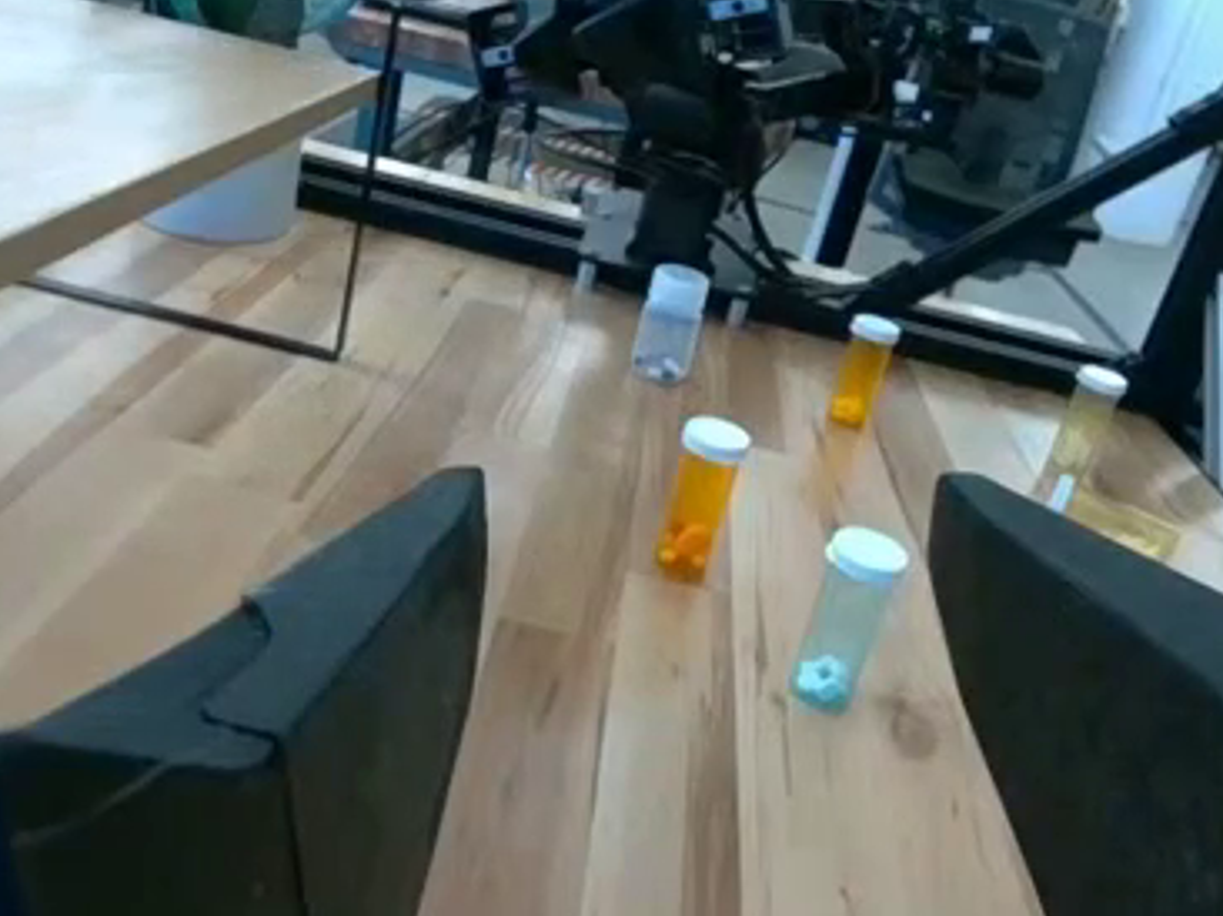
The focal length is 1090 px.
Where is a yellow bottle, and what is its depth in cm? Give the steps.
Pixel: (716, 442)
Edge pixels: (670, 576), (722, 421)
Size in pixels = sqrt((722 - 670)**2 + (576 - 421)**2) = 163 px
Physical size ~ 6.8 cm
Depth = focal length * physical size / size in pixels = 1090 * 6.8 / 163 = 45.5 cm
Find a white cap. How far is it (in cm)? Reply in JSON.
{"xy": [867, 556], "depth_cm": 36.8}
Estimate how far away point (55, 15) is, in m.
0.451
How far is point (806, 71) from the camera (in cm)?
59.8
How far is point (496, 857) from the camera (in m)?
0.297
